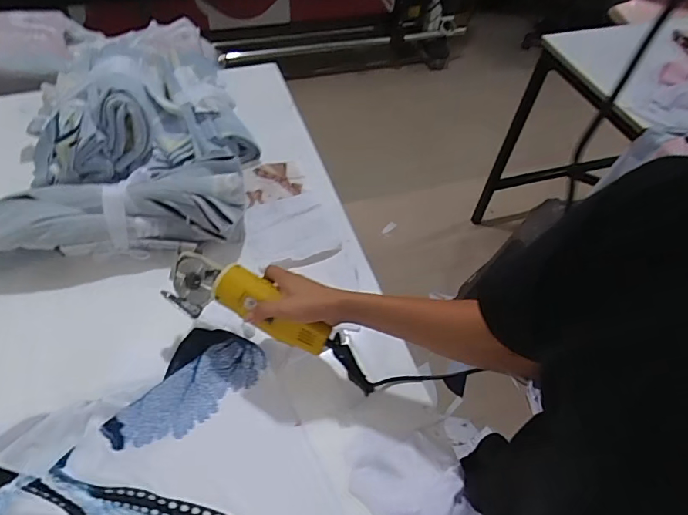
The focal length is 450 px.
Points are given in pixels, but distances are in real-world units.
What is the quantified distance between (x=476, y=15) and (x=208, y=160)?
83.25 inches

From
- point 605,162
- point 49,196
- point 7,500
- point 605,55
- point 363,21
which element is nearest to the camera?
point 7,500

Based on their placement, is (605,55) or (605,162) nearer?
(605,55)

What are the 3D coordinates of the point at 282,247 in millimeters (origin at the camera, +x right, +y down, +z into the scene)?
(-111, -19, 810)

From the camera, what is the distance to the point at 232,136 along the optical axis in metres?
0.882

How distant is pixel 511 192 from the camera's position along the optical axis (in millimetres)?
1841

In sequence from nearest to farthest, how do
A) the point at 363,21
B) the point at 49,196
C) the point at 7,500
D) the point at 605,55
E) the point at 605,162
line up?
the point at 7,500, the point at 49,196, the point at 605,55, the point at 605,162, the point at 363,21

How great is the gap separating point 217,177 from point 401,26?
1972mm

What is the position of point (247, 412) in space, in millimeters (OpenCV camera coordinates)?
(-136, 217, 631)

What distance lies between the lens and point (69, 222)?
2.313ft

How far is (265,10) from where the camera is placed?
7.438 feet

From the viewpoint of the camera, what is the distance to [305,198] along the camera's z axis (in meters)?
0.869

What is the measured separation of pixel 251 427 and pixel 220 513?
10.7 centimetres

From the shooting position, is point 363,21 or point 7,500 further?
point 363,21

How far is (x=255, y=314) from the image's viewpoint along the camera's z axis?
1.932 ft

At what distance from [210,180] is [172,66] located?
464 millimetres

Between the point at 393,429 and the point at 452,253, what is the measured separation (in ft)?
4.130

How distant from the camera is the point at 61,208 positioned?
0.696 metres

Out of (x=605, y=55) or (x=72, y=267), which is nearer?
(x=72, y=267)

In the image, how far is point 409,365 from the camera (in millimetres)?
706

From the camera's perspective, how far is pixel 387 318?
1.835ft

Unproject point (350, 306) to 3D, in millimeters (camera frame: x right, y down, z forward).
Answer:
(8, 62, 566)

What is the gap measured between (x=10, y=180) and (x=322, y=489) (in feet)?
3.898
